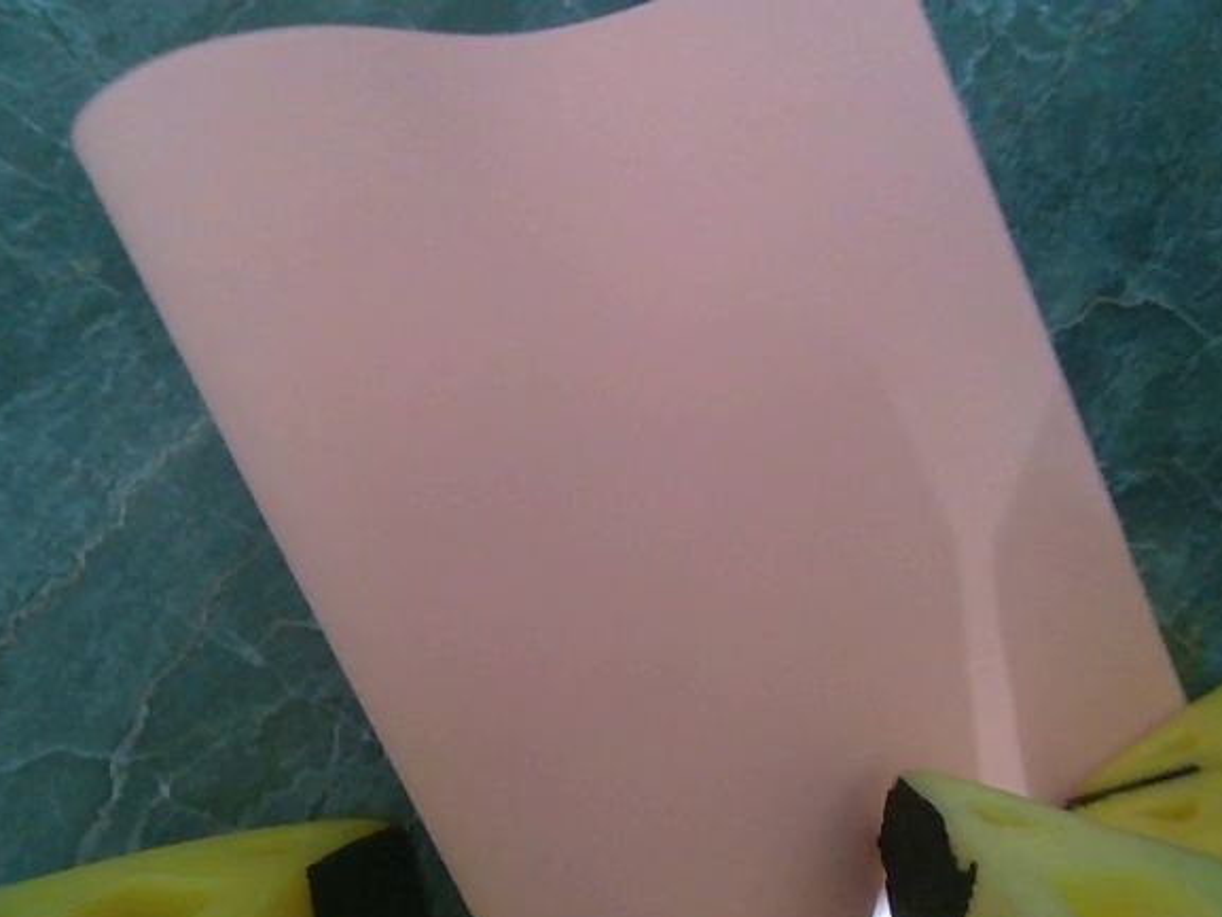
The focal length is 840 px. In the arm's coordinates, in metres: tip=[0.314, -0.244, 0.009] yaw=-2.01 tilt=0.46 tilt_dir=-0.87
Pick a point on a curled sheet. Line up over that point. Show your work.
Curled sheet: at (615, 348)
Going straight down, the gripper lands at: (627, 818)
Error right in the image ≈ 0.000 m
Error up in the image ≈ 0.053 m
Image right, in the arm's axes = (cos(yaw), sin(yaw)) = (cos(-2.01), sin(-2.01)) = (-0.425, -0.905)
Image up, in the arm's axes = (-sin(yaw), cos(yaw)) = (0.905, -0.425)
Move = error right · image right + error up · image up = 0.000 · (-0.425, -0.905) + 0.053 · (0.905, -0.425) = (0.048, -0.023) m
New position = tip + move = (0.314, -0.244) + (0.048, -0.023) = (0.362, -0.267) m
Distance to move = √(0.048² + (-0.023)²) = 0.053 m
Lined up before moving (within 0.02 m)? 0.053 ≥ 0.02, so no
